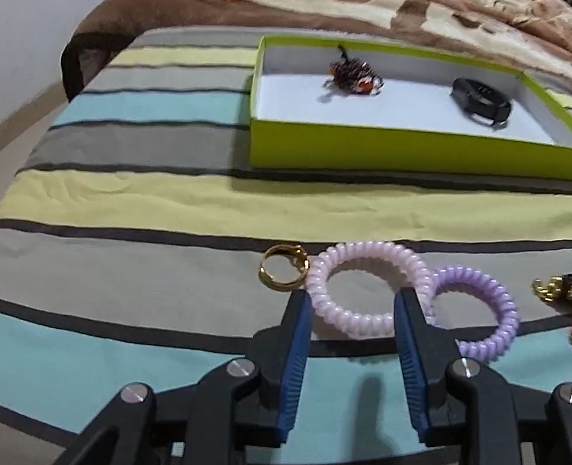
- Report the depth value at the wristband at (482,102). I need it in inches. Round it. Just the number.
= 10
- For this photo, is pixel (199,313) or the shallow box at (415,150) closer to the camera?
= pixel (199,313)
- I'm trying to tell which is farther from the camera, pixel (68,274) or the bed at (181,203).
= bed at (181,203)
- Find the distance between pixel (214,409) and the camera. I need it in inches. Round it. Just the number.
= 3
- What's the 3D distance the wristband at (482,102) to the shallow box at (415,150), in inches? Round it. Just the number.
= 5
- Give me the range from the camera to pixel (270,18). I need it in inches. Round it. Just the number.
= 22
